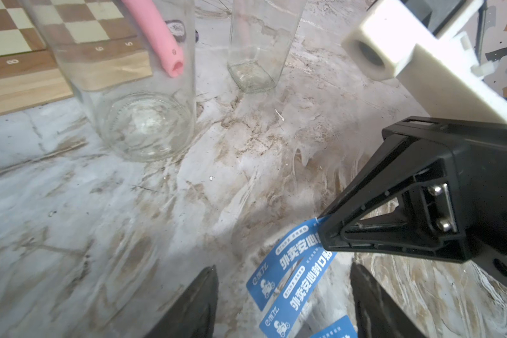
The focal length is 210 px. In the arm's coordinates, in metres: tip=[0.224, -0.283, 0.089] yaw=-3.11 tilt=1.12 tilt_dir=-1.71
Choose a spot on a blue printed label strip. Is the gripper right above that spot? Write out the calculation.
Blue printed label strip: pixel (299, 243)
Where the gripper would land: (265, 285)
Error right in the picture ≈ 0.018 m
Error up in the picture ≈ 0.020 m
Picture right, in the arm's axes = (cos(yaw), sin(yaw)) = (cos(-3.11), sin(-3.11)) = (-1.000, -0.032)
Picture up, in the arm's axes = (-sin(yaw), cos(yaw)) = (0.032, -1.000)
Move = error right × picture right + error up × picture up = 0.018 × (-1.000, -0.032) + 0.020 × (0.032, -1.000) = (-0.017, -0.021) m
New position = tip + move = (0.224, -0.283) + (-0.017, -0.021) = (0.207, -0.304) m
Length of the move = √((-0.017)² + (-0.021)²) = 0.027 m
Lined up (within 0.02 m)? 0.027 ≥ 0.02, so no
